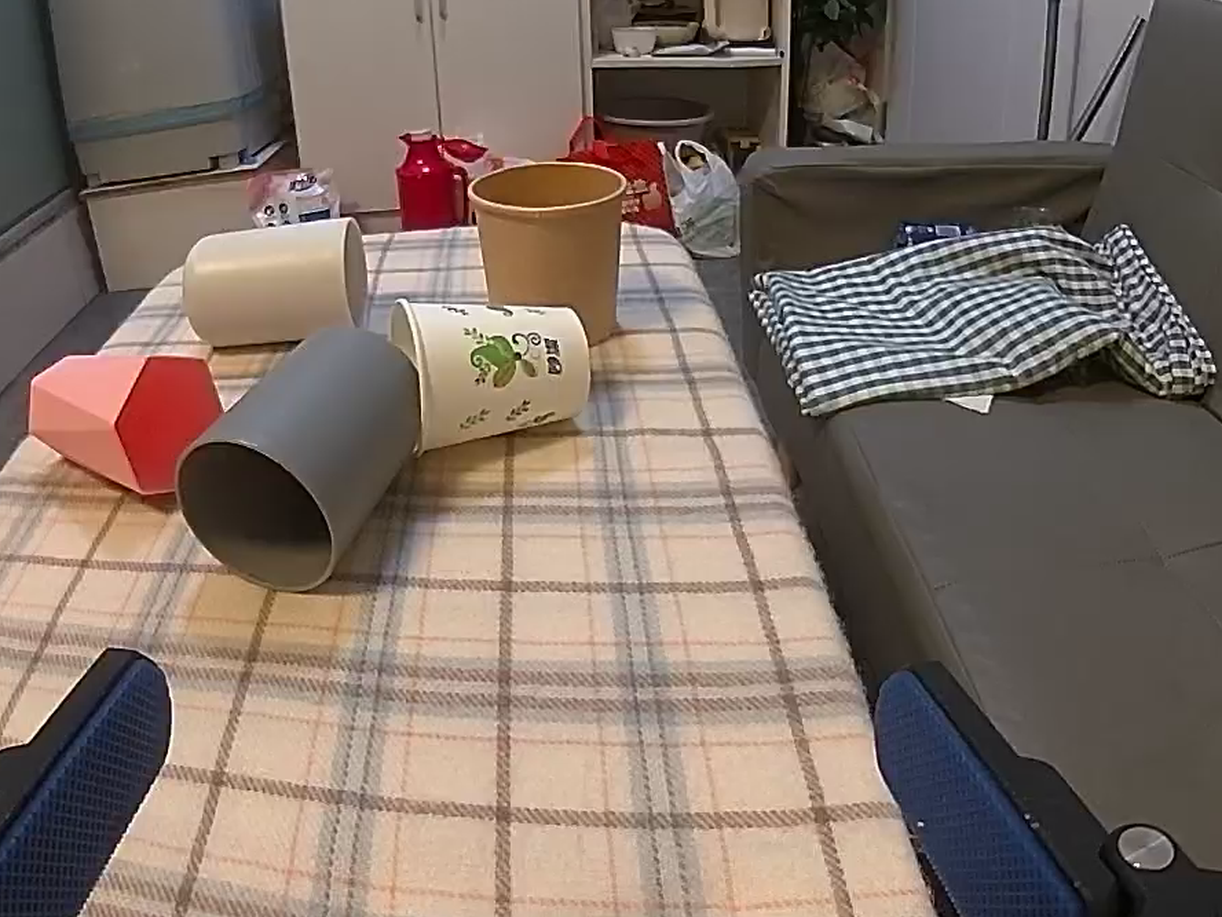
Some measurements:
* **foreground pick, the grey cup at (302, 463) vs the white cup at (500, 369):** grey cup
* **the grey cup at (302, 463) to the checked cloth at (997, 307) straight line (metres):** 0.81
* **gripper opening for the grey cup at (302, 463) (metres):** 0.07
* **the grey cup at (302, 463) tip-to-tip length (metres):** 0.11
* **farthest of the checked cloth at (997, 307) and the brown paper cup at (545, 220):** checked cloth
